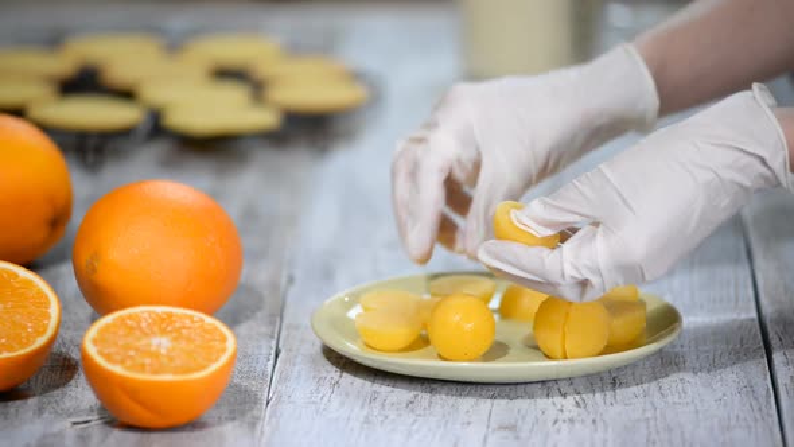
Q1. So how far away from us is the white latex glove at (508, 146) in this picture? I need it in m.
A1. 0.987 m.

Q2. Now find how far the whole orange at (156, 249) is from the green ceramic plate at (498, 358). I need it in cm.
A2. 18.5 cm.

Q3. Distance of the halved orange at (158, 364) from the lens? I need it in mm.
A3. 815 mm.

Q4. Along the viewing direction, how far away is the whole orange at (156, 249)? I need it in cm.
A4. 90.1 cm.

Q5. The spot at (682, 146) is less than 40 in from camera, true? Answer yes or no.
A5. Yes.

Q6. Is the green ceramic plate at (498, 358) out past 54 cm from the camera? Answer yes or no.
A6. Yes.

